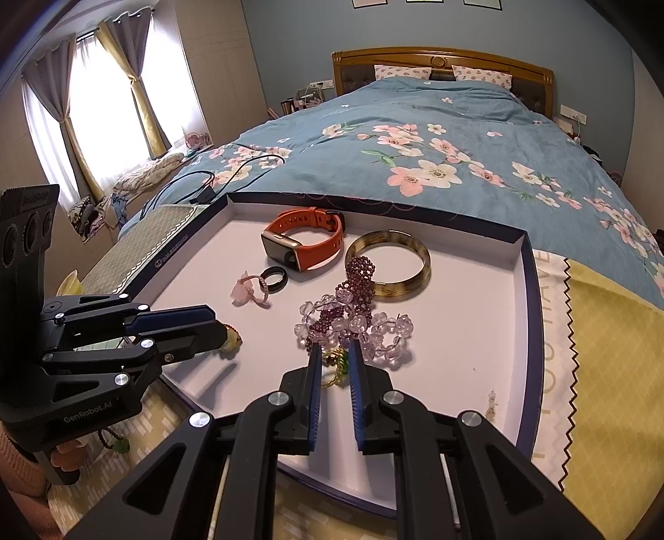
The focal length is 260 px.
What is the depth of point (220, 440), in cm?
6.0
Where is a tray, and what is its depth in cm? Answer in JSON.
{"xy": [476, 347], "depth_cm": 13.1}
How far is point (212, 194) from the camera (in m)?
0.615
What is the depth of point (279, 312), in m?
0.172
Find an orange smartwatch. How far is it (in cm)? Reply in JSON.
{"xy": [301, 257], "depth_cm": 18.2}
